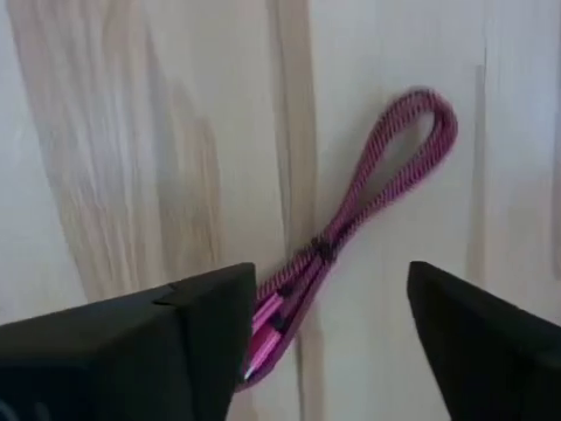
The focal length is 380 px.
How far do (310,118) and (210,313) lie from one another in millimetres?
100

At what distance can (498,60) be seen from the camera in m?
0.154

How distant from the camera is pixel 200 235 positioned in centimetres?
15.8

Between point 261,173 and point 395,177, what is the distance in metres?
0.056

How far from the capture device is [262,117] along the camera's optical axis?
0.499 feet

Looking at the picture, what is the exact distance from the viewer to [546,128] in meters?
0.161

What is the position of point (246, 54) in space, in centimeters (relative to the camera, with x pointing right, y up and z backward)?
(-1.3, 6.0, -14.8)

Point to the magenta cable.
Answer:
[345, 220]

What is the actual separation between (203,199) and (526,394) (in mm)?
125

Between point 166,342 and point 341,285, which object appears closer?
point 166,342

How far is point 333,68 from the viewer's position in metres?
0.151

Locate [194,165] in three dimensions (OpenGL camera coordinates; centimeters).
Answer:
(-3.4, 1.8, -15.3)

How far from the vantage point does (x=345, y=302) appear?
6.58 inches

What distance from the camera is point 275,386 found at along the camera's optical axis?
17.1 centimetres

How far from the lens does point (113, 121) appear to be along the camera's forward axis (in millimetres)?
149

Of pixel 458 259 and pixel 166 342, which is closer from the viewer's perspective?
pixel 166 342

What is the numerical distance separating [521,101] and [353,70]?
7.5 centimetres
